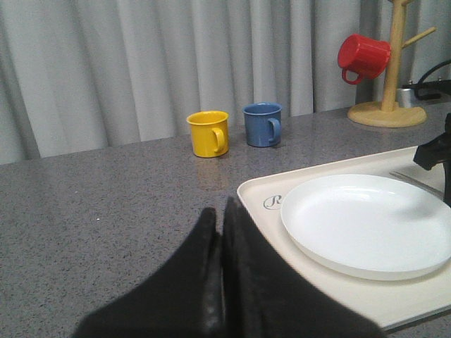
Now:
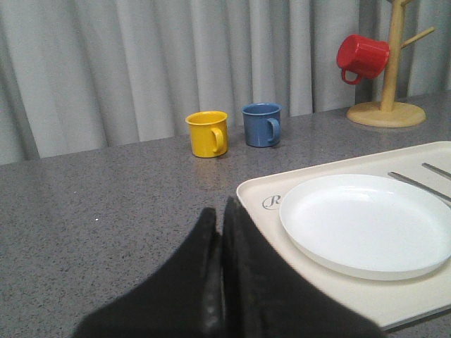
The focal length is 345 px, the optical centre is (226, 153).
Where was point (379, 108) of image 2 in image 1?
[380, 108]
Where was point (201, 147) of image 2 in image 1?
[202, 147]
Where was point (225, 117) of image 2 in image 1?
[226, 117]
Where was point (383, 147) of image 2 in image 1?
[384, 147]
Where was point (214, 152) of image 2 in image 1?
[215, 152]
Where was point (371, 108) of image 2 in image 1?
[371, 108]
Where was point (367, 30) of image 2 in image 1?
[368, 30]
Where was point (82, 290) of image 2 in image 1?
[83, 290]
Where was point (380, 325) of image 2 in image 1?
[381, 325]
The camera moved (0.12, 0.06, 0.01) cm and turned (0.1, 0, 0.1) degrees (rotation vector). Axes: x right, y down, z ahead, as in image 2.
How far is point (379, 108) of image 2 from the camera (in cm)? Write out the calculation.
Match in image 1: (380, 108)
Lens distortion: small
Without the rotation = (380, 108) rotated by (-0.1, 0, -0.1) degrees = (380, 108)
Shift in x = 380 − 379 = 1 px, too small to triangulate
Estimated depth ≈ 76.0 cm
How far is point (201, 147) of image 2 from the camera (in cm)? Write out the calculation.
Match in image 1: (202, 147)
Lens distortion: small
Without the rotation = (202, 147) rotated by (-0.1, 0, -0.1) degrees = (202, 148)
Shift in x = 202 − 201 = 1 px, too small to triangulate
Estimated depth ≈ 62.5 cm
